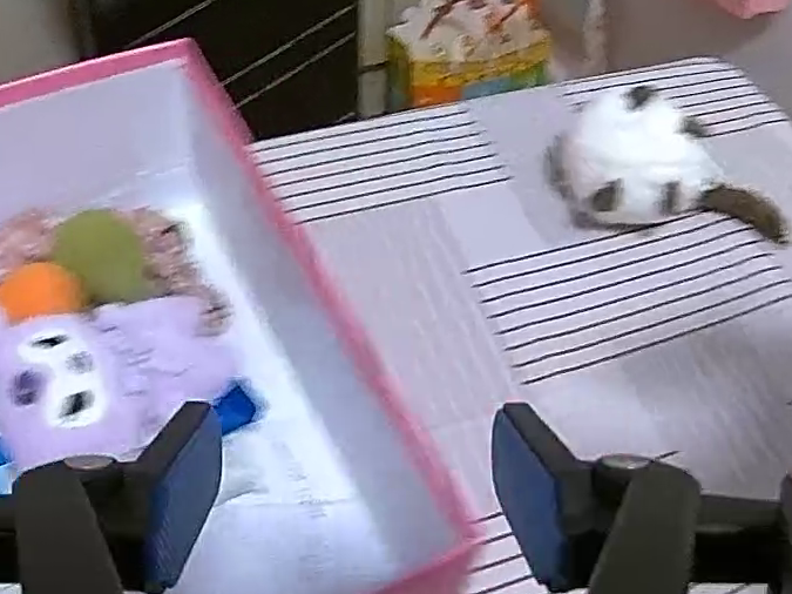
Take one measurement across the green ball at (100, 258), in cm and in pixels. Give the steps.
Real size ≈ 3.8 cm
Endpoints: (65, 267), (142, 248)
Size in pixels = √((142 − 65)² + (267 − 248)²) = 79 px
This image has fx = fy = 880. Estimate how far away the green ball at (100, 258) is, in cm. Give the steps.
Distance from the camera = focal length × real size ÷ size in pixels = 880 × 3.8 ÷ 79 = 42.3 cm
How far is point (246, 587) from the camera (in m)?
0.34
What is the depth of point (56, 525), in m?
0.09
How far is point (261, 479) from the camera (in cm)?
37.4
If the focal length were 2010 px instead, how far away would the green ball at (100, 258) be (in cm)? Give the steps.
Distance from the camera = focal length × real size ÷ size in pixels = 2010 × 3.8 ÷ 79 = 96.7 cm
